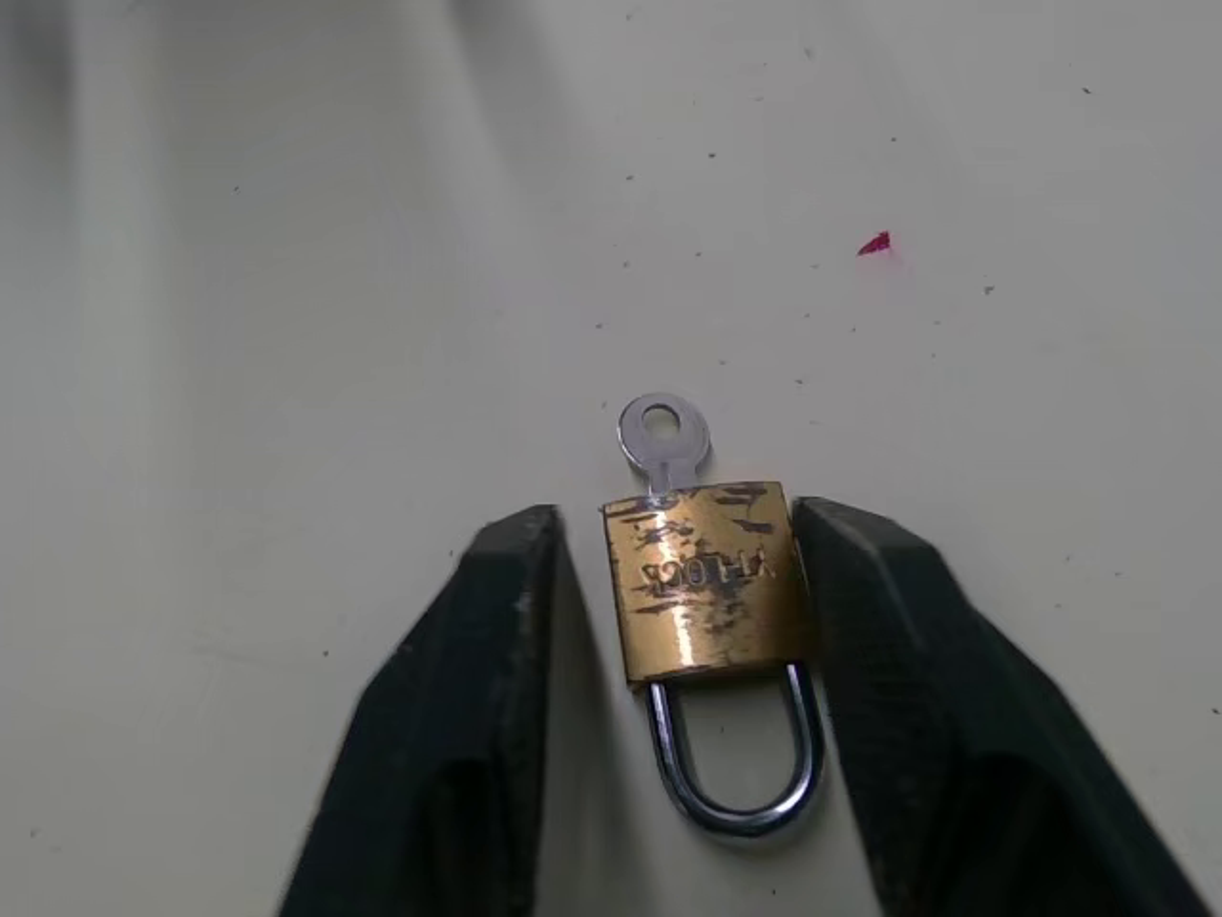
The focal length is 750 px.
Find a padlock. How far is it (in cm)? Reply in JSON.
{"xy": [707, 568], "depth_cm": 9.5}
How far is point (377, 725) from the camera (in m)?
0.06
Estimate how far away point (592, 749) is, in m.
0.09
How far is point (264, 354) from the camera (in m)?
0.12
